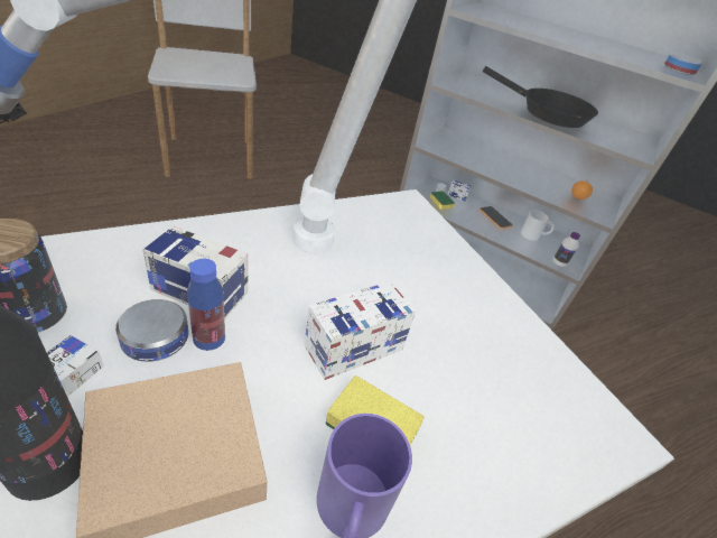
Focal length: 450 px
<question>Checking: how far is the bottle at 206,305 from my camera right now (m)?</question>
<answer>0.551 m</answer>
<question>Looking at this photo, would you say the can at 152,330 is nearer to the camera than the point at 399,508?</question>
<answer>no</answer>
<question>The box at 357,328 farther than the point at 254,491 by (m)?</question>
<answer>0.112 m</answer>
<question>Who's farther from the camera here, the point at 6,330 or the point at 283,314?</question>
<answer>the point at 283,314</answer>
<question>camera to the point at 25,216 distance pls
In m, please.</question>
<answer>1.791 m</answer>
